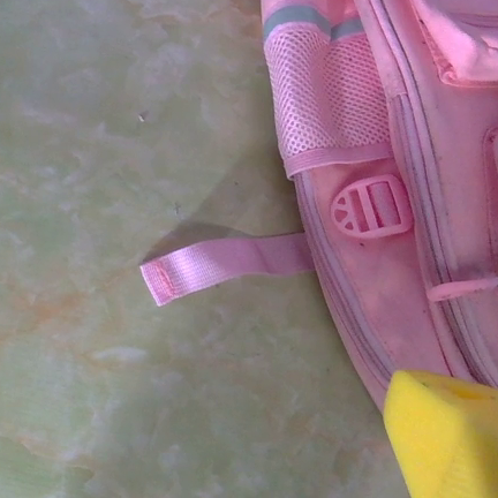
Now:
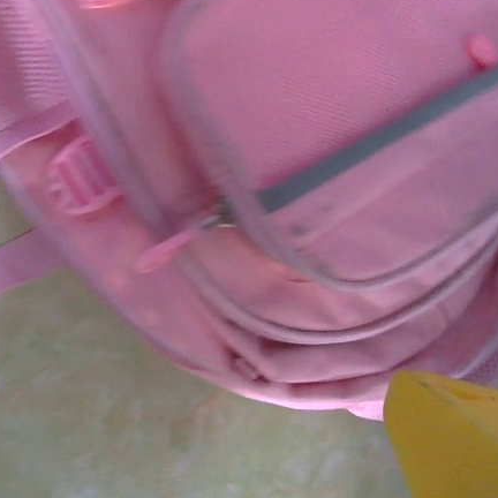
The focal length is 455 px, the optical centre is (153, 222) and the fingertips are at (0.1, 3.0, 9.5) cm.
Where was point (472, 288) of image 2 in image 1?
out of view
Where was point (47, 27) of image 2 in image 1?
[403, 85]
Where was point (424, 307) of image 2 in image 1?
out of view
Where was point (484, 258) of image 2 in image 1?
out of view
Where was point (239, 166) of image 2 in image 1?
out of view
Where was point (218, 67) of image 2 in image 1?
out of view
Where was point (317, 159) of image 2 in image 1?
out of view
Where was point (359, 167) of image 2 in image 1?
out of view
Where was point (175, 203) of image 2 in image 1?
[472, 256]
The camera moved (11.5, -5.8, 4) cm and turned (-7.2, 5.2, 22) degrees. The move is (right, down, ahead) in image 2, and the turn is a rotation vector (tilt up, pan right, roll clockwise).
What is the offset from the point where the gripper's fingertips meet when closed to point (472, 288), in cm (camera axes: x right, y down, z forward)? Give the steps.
Same point in image 1: out of view, so can't triangulate
Depth by eye ~ 25.9 cm
Right of the camera ~ 18.4 cm
Down from the camera ~ 3.8 cm
Offset = (right, down, depth) - fingertips = (18.4, 3.8, 25.9) - (0.1, 3.0, 9.5) = (18.3, 0.8, 16.4) cm
Would the fingertips close on that exact spot? no
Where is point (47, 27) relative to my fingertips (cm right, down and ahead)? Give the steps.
Same point in image 1: (403, 85)
Lens distortion: small
Corrected for the turn = (403, 85) rotated by (7.2, -5.2, -22) degrees = (285, -51)
Disparity in x = 285 - 47 = 238 px
Pixels from centre = 285 - 153 = 132 px
Depth = (focal length * move right - pixels from centre * move ahead) / disparity = (455 * 11.5 - 132 * 4) / 238 = (5232.5 - 528) / 238 = 4704.5 / 238 = 19.8 cm
Right of the camera = (x - centre x) * depth / focal length = (47 - 153) * 19.8 / 455 = -4.6 cm
Down from the camera = (y - centre y) * depth / focal length = (27 - 222) * 19.8 / 455 = -8.5 cm
Offset = (right, down, depth) - fingertips = (-4.6, -8.5, 19.8) - (0.1, 3.0, 9.5) = (-4.7, -11.5, 10.3) cm
Would the fingertips close on that exact spot? no
